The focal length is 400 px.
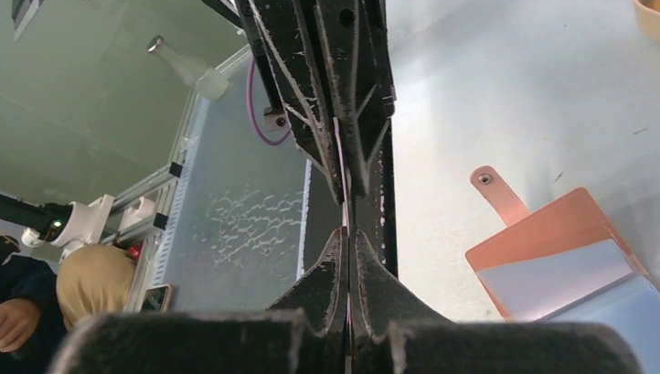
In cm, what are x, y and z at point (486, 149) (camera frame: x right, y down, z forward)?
(16.1, -3.9, 39.6)

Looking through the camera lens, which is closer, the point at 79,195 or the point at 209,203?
the point at 209,203

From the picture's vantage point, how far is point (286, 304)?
0.081 metres

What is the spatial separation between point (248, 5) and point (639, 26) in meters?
0.345

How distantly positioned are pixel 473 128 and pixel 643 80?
6.02 inches

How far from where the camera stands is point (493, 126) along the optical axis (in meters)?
0.403

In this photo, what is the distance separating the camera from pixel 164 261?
73.6 centimetres

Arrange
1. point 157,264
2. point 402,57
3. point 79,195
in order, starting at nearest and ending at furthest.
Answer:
point 402,57
point 157,264
point 79,195

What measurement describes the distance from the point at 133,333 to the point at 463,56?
509mm

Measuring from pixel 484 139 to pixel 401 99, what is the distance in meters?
0.144

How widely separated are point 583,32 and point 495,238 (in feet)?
0.799

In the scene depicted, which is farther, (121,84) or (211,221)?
(121,84)

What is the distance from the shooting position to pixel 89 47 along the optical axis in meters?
1.404

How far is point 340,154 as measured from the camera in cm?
16.4

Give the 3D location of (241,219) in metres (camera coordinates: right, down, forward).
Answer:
(-0.137, 0.050, 0.628)

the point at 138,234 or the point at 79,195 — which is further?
the point at 79,195

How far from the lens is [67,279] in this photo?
0.819 metres

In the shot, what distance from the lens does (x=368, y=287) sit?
89mm

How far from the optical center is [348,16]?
0.590 ft

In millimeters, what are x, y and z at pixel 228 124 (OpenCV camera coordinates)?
(-202, -125, 811)

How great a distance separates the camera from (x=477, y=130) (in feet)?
1.357

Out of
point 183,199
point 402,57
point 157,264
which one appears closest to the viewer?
point 402,57

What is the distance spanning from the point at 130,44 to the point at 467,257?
4.982 ft
